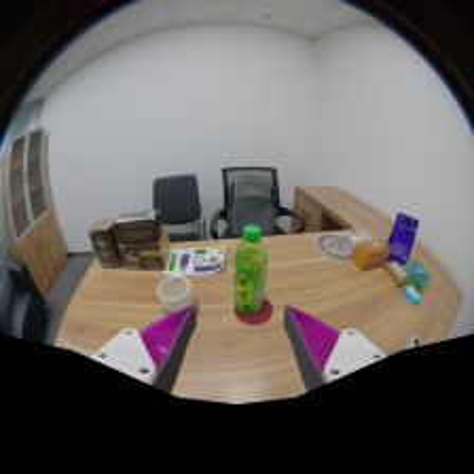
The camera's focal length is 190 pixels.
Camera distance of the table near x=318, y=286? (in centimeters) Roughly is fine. About 46 cm.
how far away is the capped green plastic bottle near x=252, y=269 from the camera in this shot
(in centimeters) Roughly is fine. I'd say 33 cm.
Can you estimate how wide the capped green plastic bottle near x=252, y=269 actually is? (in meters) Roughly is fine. I'd say 0.05 m.
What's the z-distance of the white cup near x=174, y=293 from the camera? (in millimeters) The white cup near x=174, y=293 sits about 400 mm away.
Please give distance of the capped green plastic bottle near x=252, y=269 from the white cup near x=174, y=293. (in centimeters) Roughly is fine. Just about 20 cm.
